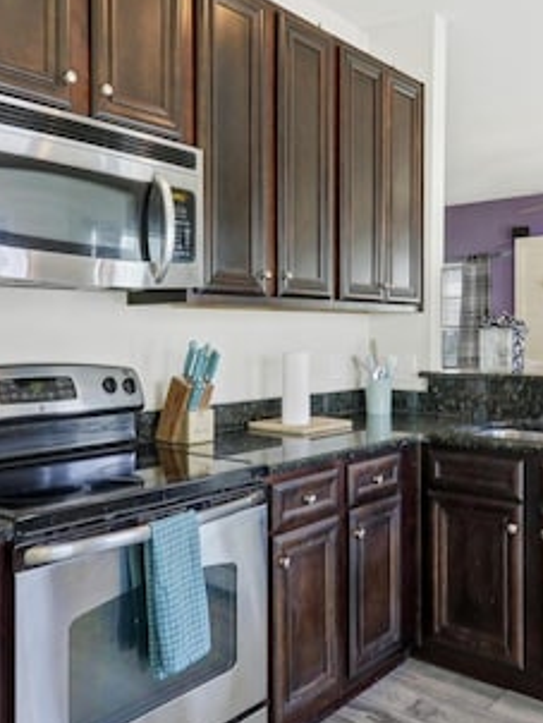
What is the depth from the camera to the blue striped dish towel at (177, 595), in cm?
169.5
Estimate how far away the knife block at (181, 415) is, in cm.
248.2
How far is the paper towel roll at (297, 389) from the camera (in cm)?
278.9
